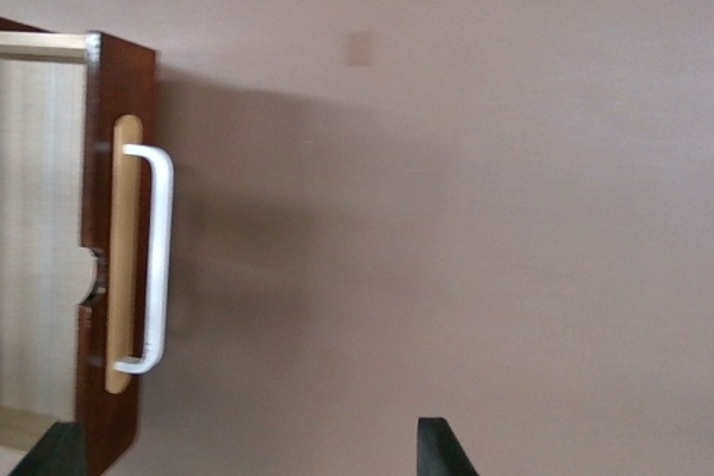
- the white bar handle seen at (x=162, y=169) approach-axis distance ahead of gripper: 253 millimetres
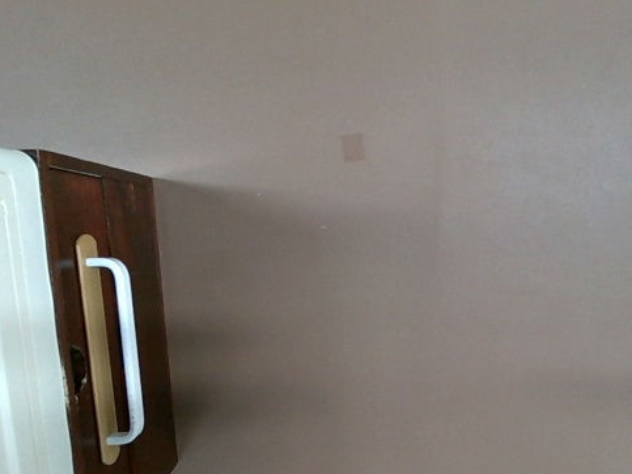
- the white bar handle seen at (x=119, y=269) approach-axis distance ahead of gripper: 287 millimetres
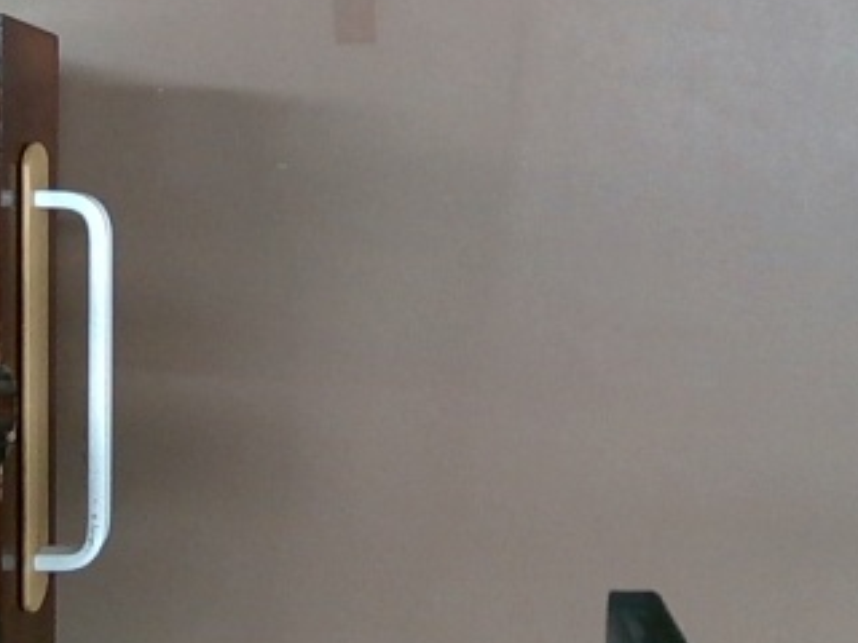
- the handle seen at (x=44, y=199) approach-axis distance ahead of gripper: 294 millimetres
